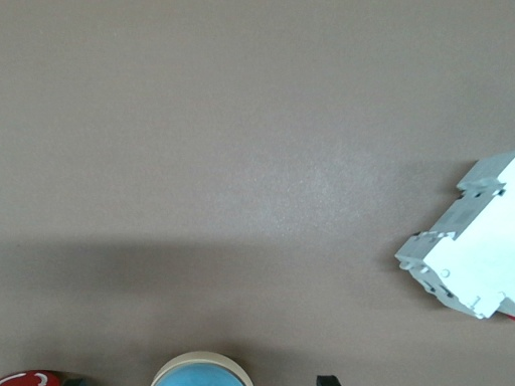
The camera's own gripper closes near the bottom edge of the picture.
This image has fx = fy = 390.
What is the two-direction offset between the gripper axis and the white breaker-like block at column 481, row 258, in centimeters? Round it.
13 right / 5 up
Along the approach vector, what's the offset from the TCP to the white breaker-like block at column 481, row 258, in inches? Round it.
1
